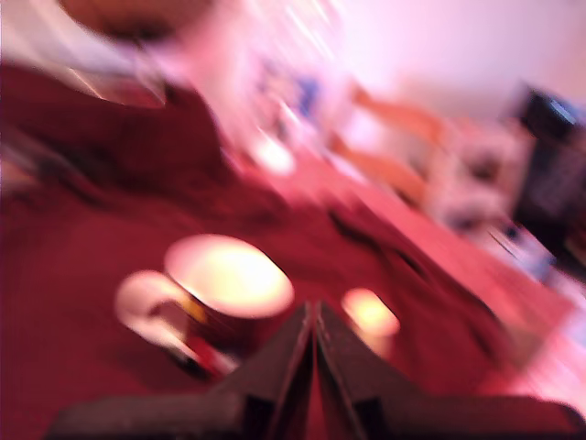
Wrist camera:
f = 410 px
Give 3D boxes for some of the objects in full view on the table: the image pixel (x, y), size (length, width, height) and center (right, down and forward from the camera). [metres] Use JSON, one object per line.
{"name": "white tape roll", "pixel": [147, 302], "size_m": [0.120, 0.045, 0.063], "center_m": [-0.118, 0.055, 0.333]}

